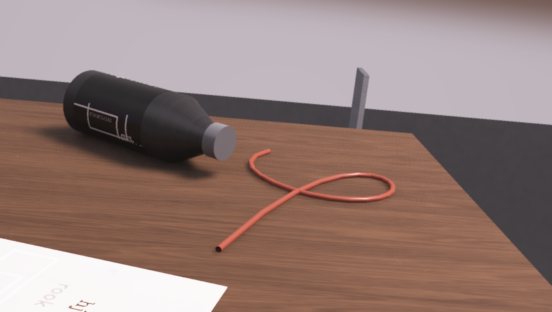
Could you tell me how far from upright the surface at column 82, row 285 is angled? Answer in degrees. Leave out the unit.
90
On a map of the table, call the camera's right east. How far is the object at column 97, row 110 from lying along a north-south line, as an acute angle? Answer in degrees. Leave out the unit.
57
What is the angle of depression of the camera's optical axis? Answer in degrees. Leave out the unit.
17
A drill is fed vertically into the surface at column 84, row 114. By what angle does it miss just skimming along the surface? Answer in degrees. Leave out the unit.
4
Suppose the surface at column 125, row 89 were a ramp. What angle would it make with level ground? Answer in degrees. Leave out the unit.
29
